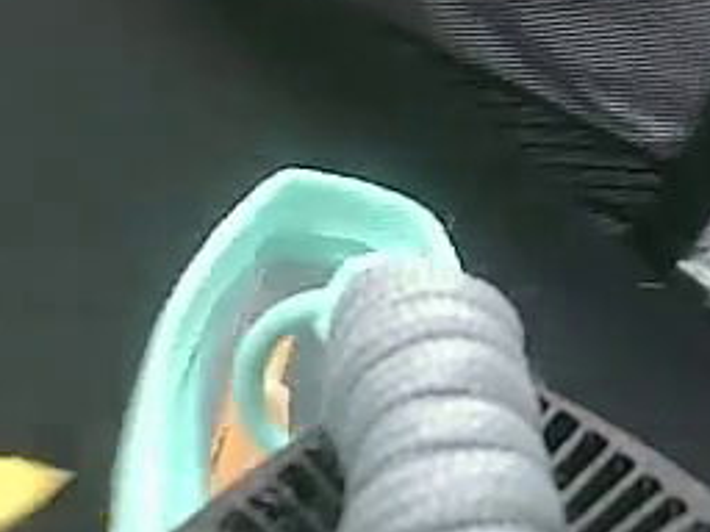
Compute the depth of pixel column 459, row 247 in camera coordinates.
50.0cm
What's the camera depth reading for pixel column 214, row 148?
49.7cm
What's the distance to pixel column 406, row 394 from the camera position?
10.7cm
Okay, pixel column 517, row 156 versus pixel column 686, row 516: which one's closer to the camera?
pixel column 686, row 516
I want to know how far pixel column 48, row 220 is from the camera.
45.4cm
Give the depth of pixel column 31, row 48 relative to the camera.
50.2cm
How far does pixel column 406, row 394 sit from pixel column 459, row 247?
39.5cm
